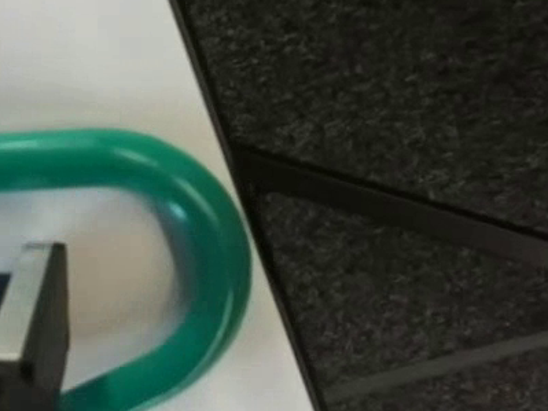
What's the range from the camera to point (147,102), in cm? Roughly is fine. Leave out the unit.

14

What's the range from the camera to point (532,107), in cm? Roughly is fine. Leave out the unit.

95

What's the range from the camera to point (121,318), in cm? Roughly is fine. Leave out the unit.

16

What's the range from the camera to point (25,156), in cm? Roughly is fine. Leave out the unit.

14

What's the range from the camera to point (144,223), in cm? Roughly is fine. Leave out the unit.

15

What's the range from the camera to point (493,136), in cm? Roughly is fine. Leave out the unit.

95

